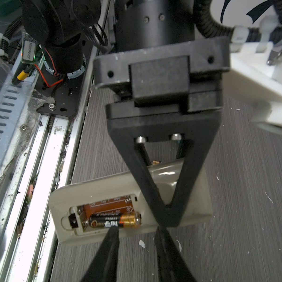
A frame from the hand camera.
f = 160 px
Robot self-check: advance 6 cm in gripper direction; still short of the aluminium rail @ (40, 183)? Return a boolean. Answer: true
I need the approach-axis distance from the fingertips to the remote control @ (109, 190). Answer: Roughly 3.4 cm ahead of the tips.
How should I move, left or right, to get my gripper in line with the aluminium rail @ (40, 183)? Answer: Left.
